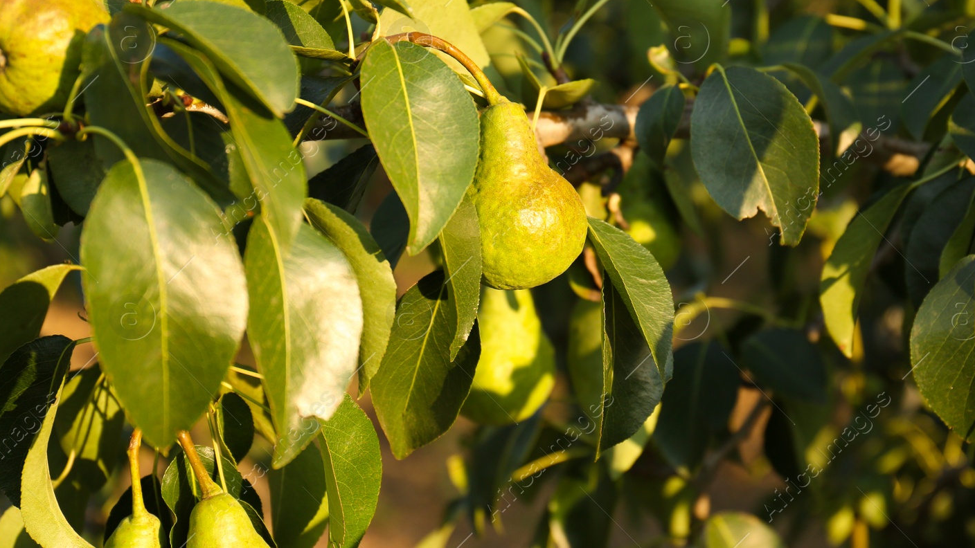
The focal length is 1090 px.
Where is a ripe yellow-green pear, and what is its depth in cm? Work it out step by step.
Location: (521, 203)
Endpoints: (495, 92), (539, 285)
Apparent size = sqrt((539 - 495)^2 + (285 - 92)^2) = 198 px
Physical size: about 6.6 cm
Distance = focal length * physical size / apparent size = 1090 * 6.6 / 198 = 36.3 cm
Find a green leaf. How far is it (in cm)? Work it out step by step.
Location: (161, 296)
Endpoints: (146, 160), (172, 440)
Apparent size = sqrt((172 - 146)^2 + (440 - 160)^2) = 281 px
Physical size: about 7.3 cm
Distance = focal length * physical size / apparent size = 1090 * 7.3 / 281 = 28.3 cm
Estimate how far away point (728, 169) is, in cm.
42.2
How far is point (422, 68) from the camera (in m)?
0.34
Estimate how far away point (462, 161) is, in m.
0.33
